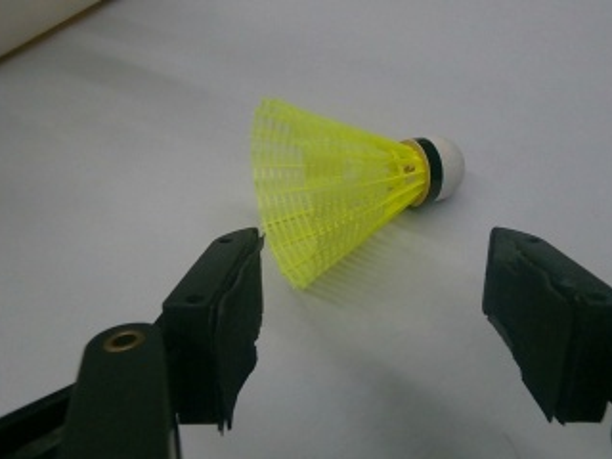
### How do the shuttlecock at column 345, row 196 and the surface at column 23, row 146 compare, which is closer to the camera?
the shuttlecock at column 345, row 196

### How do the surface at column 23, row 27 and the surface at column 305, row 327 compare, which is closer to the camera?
the surface at column 305, row 327

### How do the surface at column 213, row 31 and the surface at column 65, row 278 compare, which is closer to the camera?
the surface at column 65, row 278

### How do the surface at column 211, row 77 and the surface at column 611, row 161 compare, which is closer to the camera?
the surface at column 611, row 161

